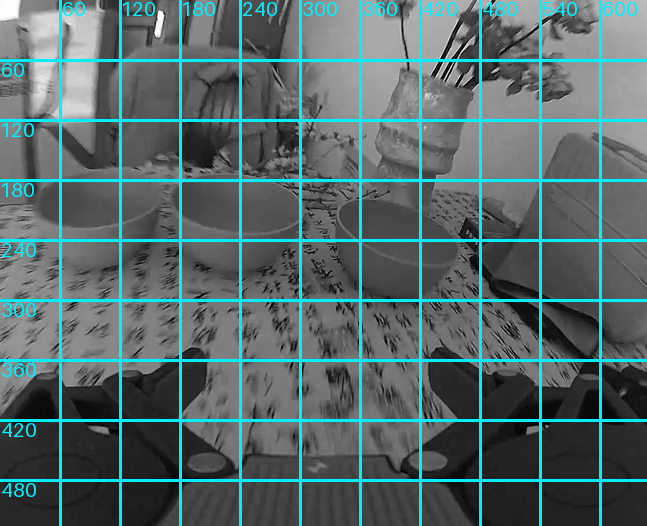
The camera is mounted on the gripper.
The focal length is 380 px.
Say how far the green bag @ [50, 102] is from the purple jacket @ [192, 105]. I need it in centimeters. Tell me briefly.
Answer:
Straight line: 69.1cm.
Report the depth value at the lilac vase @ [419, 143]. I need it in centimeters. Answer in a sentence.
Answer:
That's 54.0cm.
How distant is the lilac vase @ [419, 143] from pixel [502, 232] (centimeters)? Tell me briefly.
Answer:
Straight line: 21.1cm.
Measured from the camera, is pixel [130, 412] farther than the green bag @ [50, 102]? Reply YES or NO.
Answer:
NO.
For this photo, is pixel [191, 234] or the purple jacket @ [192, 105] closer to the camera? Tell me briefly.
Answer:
Looks like pixel [191, 234].
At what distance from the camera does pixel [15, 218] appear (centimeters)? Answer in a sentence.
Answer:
The camera is 38.0cm from pixel [15, 218].
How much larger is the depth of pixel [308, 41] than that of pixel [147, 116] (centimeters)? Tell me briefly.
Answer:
Roughly 114.7cm farther from the camera.
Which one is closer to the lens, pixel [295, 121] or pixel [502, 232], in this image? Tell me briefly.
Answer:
Looks like pixel [502, 232].
